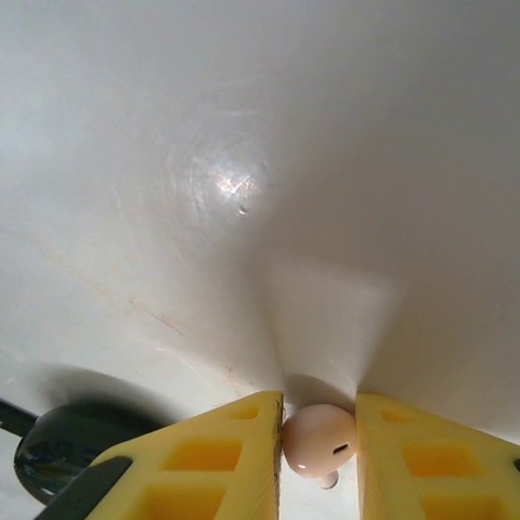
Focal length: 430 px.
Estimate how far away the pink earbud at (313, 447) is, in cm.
9.1
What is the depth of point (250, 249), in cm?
7.1
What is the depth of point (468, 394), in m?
0.082
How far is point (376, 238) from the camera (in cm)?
6.4
